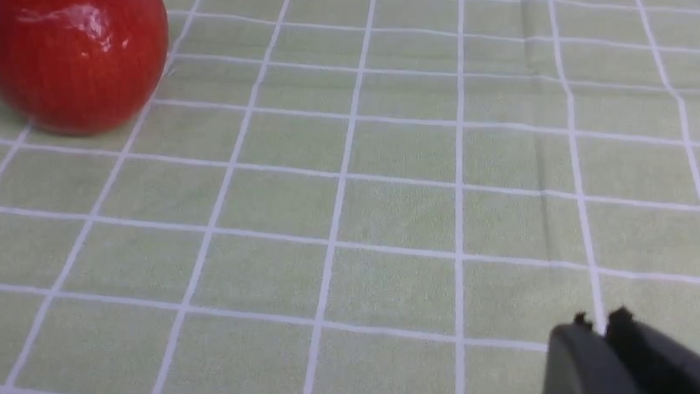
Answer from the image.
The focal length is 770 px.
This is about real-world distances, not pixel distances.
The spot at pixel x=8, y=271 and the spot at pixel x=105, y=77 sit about 3.3 in from each other.
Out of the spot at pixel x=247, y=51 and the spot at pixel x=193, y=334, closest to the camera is the spot at pixel x=193, y=334.
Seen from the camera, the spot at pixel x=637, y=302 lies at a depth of 11.0 in.
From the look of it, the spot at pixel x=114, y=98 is 12.3 in from the camera.
